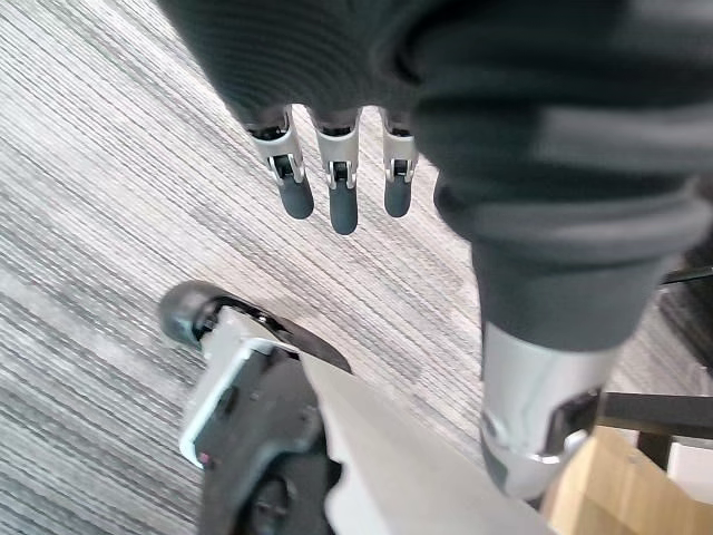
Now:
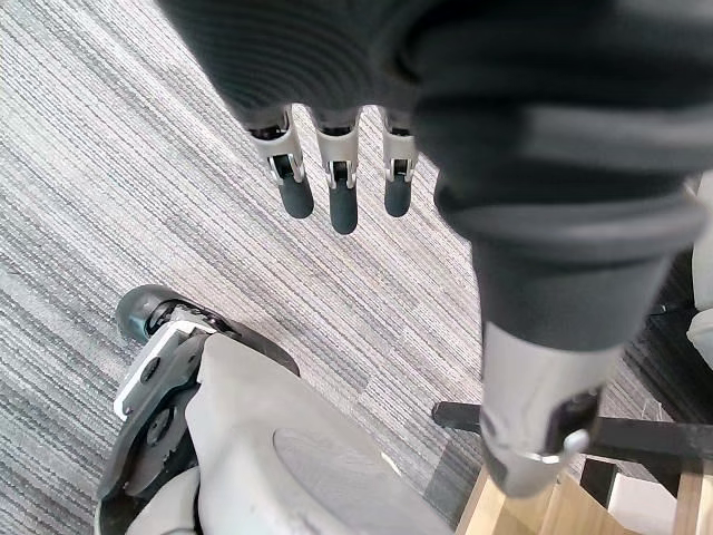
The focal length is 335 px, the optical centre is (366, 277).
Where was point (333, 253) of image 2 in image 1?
[372, 235]
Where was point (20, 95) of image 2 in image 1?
[12, 78]
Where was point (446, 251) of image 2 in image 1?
hidden
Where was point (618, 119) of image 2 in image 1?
on the gripper
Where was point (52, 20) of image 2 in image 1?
out of view
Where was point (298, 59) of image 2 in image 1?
on the gripper
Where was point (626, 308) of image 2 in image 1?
on the gripper
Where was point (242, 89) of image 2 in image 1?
on the gripper
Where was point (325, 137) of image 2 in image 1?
on the gripper
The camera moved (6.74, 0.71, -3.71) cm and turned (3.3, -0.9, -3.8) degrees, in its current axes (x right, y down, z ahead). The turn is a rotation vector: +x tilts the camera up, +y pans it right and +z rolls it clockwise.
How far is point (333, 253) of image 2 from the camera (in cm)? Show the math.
Match in image 1: (372, 235)
Lens distortion: small
Corrected for the turn = (372, 235) rotated by (-3.3, 0.9, 3.8) degrees = (379, 255)
Disparity in x = 379 - 333 = 46 px
Pixels from centre = 379 - 366 = 13 px
Depth = (focal length * move right - pixels from centre * move ahead) / disparity = (335 * 6.74 - 13 * (-3.71)) / 46 = (2257.9 - (-48.23)) / 46 = 2306.13 / 46 = 50.1 cm
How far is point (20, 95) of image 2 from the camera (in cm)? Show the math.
Match in image 1: (12, 78)
Lens distortion: too large to triangulate
Depth by eye: about 40.4 cm
